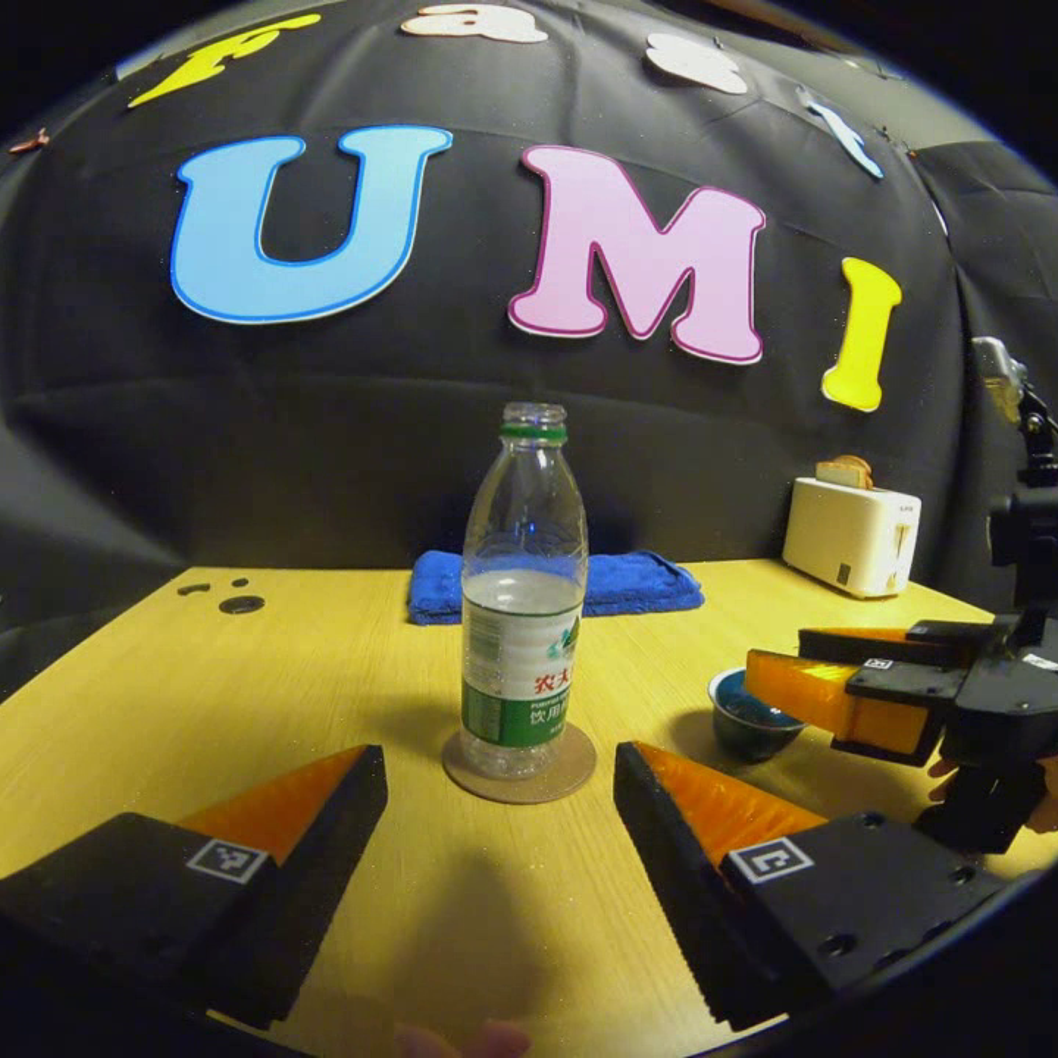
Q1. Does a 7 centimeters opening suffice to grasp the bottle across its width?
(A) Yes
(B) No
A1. A

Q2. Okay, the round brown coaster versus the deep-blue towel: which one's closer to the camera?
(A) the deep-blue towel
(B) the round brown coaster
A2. B

